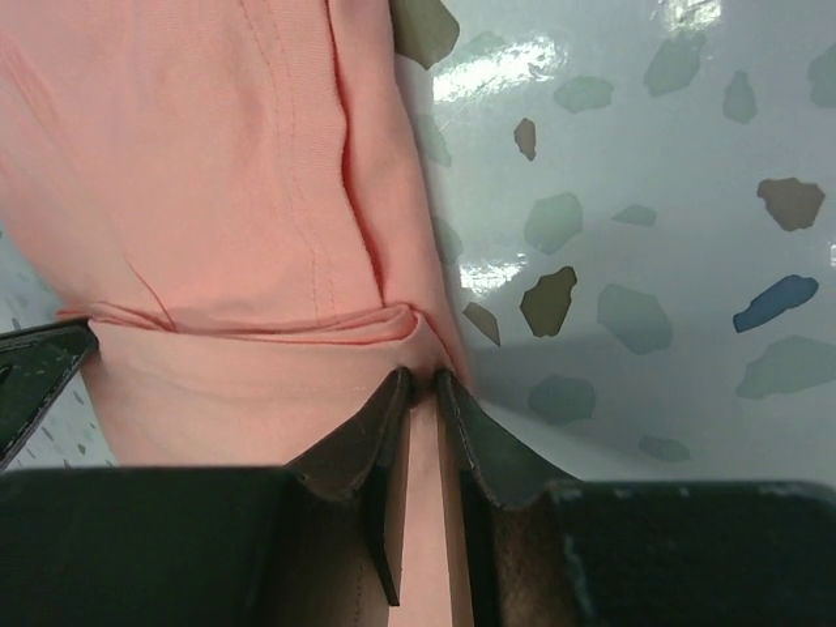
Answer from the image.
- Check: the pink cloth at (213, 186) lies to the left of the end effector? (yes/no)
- Yes
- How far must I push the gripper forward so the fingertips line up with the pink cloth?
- 5.5cm
